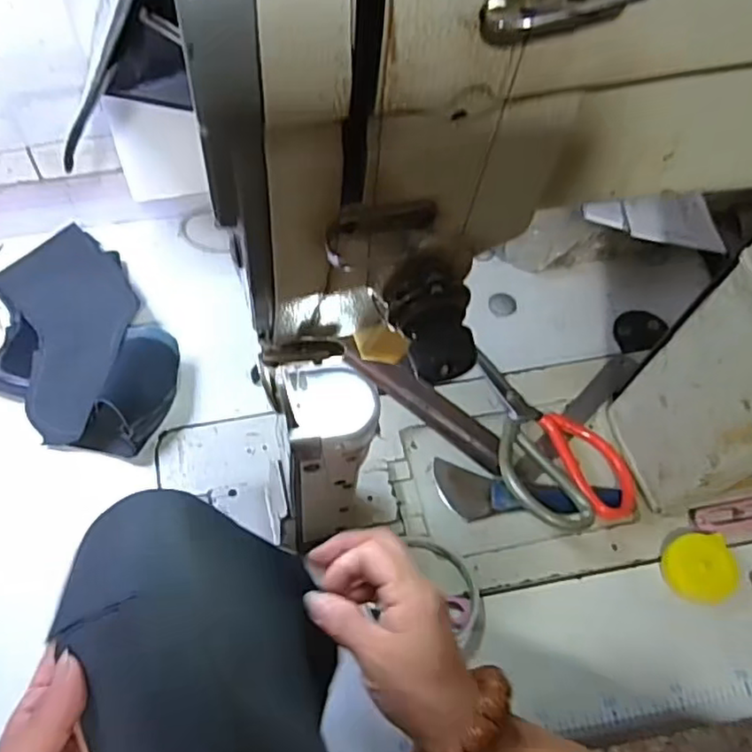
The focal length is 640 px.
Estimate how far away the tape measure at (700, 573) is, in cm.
47.6
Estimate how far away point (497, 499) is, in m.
0.494
